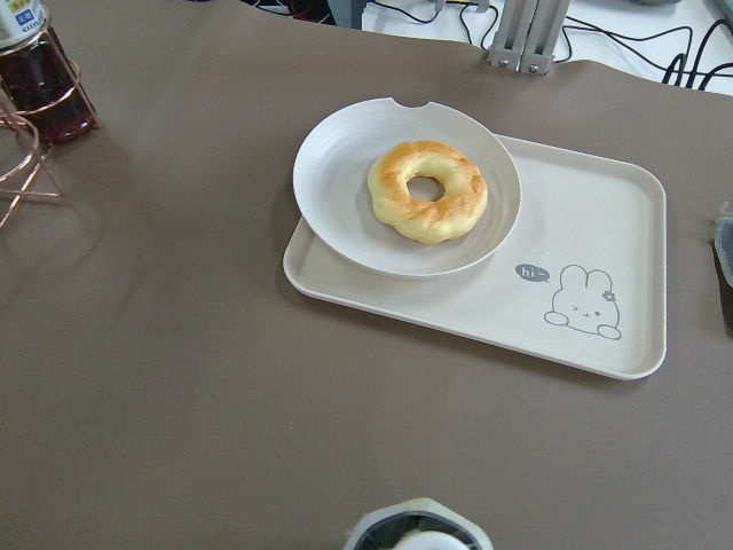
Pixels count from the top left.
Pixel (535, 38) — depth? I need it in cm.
approx. 54.8 centimetres
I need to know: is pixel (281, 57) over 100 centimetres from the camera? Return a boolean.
false
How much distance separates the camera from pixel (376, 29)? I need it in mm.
approx. 802 millimetres
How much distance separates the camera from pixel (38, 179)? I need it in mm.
approx. 497 millimetres
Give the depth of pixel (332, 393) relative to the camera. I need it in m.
approx. 0.389 metres
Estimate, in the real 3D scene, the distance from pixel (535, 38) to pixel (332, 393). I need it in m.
approx. 0.418 metres
